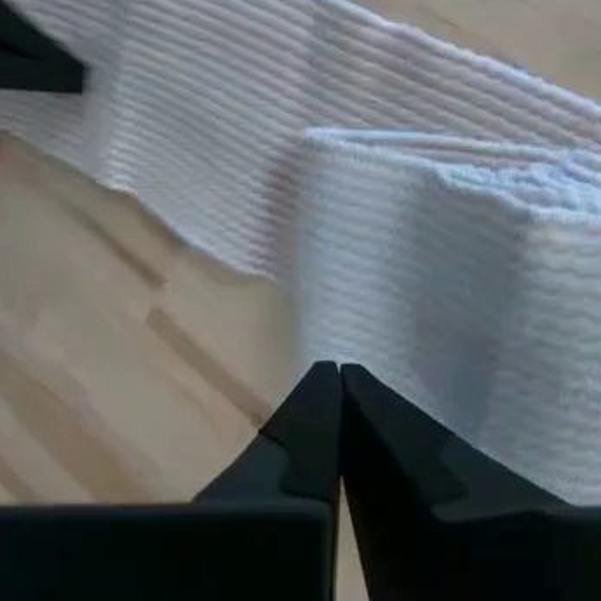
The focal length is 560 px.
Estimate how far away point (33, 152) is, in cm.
19.2
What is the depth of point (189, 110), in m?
0.160
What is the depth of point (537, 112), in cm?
11.9
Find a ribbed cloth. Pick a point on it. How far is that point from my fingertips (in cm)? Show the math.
Where the fingertips would meet: at (342, 385), depth ≈ 10.9 cm
Ribbed cloth: at (445, 155), depth ≈ 12.7 cm
Ahead = object depth − fingertip depth = 12.7 − 10.9 = 1.8 cm
Right of the fingertips ≈ 2.5 cm
Down from the fingertips ≈ -4.9 cm
Straight-line distance = √(ahead² + right² + down²) = √(1.8² + 2.5² + (-4.9)²) = 5.8 cm
